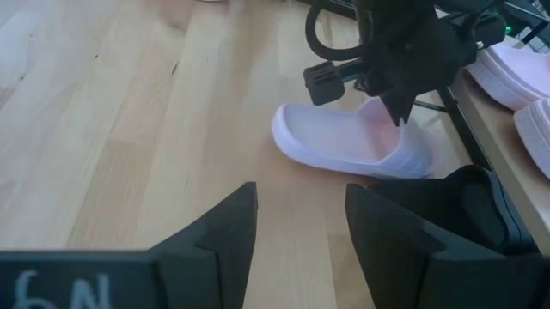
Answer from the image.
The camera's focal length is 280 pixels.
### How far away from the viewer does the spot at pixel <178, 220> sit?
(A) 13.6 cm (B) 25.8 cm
(B) 25.8 cm

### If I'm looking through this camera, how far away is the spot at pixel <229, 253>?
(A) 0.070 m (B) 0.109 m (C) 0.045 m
(A) 0.070 m

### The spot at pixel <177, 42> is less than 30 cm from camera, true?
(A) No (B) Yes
(A) No

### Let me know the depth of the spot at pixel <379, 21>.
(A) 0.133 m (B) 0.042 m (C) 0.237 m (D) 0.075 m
(C) 0.237 m

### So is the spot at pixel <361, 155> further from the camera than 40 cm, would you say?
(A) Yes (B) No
(B) No

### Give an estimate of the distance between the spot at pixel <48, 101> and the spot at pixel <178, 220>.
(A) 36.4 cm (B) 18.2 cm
(B) 18.2 cm

